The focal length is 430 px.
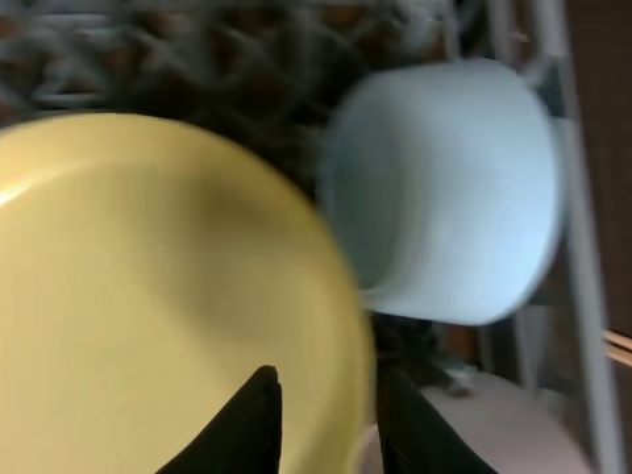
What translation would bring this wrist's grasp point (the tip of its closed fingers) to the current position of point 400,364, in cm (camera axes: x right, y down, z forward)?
(4.7, 4.0, 15.3)

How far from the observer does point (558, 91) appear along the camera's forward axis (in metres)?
0.18

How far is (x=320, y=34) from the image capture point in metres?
0.27

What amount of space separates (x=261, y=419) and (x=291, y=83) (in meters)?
0.23

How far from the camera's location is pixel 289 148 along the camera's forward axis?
0.26 meters

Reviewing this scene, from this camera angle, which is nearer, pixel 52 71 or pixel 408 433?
pixel 408 433

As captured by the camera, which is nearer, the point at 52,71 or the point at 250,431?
the point at 250,431

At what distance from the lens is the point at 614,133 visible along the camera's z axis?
11.13 inches

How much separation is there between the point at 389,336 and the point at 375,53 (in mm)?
174

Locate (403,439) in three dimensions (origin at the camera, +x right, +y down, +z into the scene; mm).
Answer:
(14, 32, 67)

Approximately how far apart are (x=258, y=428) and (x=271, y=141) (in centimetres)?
21.0

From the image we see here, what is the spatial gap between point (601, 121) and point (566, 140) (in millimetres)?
141

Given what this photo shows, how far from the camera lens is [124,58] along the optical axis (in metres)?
0.26

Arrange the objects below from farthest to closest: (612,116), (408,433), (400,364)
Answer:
1. (612,116)
2. (400,364)
3. (408,433)

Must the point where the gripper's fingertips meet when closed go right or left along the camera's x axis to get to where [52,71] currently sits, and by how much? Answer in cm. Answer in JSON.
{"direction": "left", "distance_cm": 15.9}

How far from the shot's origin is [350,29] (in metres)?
0.27

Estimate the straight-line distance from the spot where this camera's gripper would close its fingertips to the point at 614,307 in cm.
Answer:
26.1

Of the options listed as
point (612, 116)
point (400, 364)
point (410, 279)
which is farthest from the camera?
point (612, 116)

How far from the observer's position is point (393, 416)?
74 mm

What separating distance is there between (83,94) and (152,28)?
2.26 inches

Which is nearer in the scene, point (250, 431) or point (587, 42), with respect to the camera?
point (250, 431)

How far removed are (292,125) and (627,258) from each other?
235mm

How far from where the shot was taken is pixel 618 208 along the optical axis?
0.910 ft

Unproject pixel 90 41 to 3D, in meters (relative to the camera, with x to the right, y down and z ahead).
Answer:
(-0.136, -0.118, 0.260)

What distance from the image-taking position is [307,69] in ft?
0.87

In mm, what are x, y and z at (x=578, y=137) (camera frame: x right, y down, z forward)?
(177, -67, 281)

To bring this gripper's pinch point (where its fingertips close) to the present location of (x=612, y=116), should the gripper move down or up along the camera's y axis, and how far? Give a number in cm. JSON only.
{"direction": "up", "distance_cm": 11.7}
